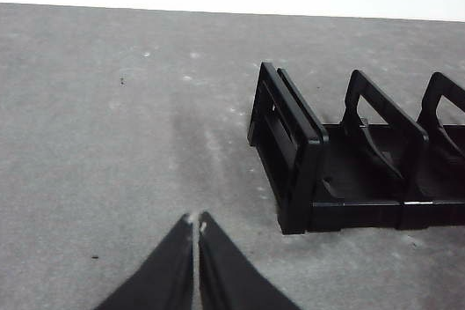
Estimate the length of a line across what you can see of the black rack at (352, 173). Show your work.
Physical size: about 12.8 cm
Edge pixels: (359, 70), (359, 225)
Size in the image = 225 - 70 = 155 px
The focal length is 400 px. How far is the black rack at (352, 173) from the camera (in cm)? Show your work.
Depth = focal length * physical size / size in the image = 400 * 12.8 / 155 = 33.0 cm
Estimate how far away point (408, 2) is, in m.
0.741
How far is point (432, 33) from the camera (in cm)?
70.4
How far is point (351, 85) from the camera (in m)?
0.349
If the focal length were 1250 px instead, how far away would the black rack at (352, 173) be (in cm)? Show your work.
Depth = focal length * physical size / size in the image = 1250 * 12.8 / 155 = 103.2 cm
